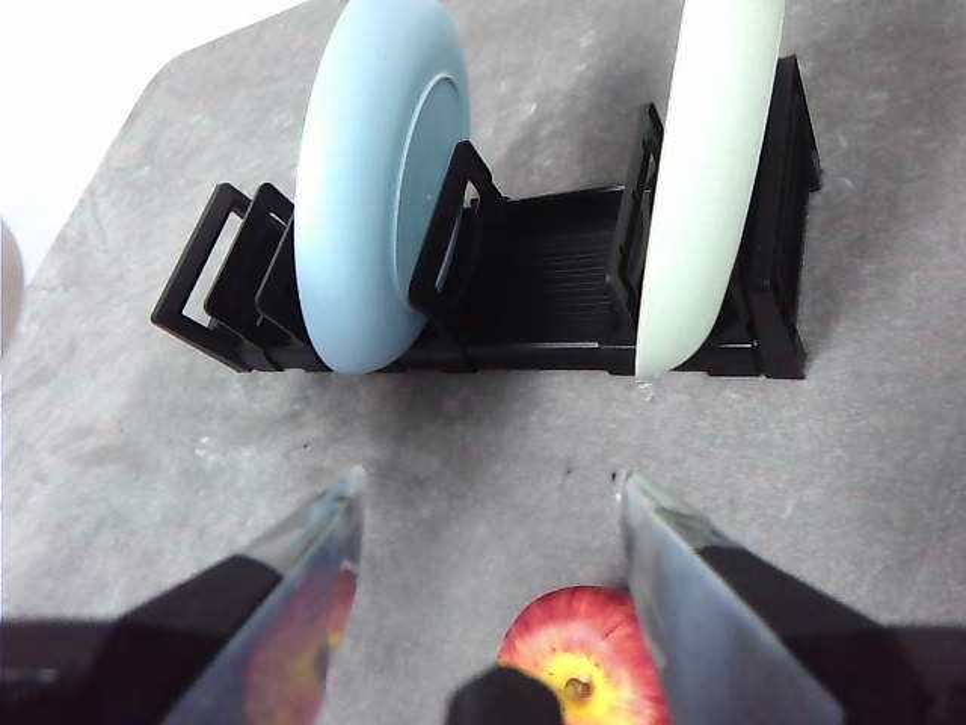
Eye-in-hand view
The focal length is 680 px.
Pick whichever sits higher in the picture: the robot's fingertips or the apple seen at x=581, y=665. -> the robot's fingertips
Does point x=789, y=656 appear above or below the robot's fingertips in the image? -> below
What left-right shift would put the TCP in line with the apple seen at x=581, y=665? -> right: 3.1 cm
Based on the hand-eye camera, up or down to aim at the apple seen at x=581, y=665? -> down
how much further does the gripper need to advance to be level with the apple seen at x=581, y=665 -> 6.8 cm
